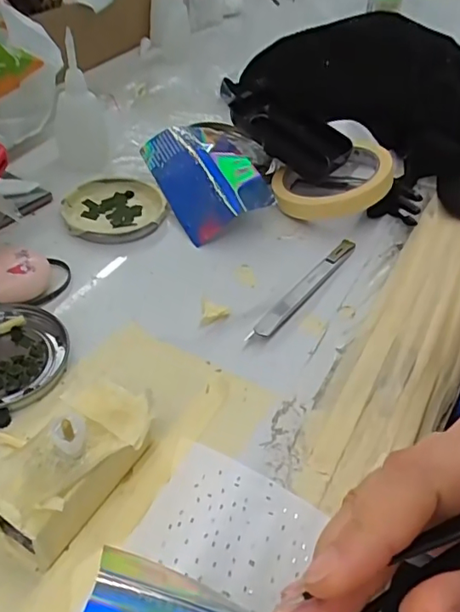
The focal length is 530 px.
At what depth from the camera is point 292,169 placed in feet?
1.497

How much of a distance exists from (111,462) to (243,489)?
0.225ft

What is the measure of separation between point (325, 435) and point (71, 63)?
349 millimetres

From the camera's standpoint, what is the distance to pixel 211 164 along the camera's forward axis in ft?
1.427

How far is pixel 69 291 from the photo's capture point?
0.360 metres

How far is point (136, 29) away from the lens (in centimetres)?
72.3

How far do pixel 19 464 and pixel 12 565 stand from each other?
0.045 metres

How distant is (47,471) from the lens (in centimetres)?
22.8

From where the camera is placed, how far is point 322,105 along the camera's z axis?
592 millimetres

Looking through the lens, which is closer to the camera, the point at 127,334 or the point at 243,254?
the point at 127,334

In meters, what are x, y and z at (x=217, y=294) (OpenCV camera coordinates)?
(-0.009, -0.008, 0.370)

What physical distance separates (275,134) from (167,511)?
339mm

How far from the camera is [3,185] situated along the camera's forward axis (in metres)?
0.439

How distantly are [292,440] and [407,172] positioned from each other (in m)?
0.280

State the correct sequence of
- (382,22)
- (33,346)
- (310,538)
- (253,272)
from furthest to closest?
(382,22) → (253,272) → (33,346) → (310,538)

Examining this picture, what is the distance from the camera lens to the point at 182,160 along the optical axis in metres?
0.447

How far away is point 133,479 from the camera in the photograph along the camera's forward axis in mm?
265

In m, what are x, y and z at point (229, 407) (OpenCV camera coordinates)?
(0.000, 0.058, 0.301)

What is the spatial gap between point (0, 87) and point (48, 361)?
10.53 inches

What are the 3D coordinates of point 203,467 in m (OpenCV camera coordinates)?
(-0.013, 0.082, 0.270)

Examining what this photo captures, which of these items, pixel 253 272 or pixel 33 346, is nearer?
pixel 33 346

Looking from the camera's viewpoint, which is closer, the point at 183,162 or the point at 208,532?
the point at 208,532

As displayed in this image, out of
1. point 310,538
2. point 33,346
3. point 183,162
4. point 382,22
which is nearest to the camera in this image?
point 310,538
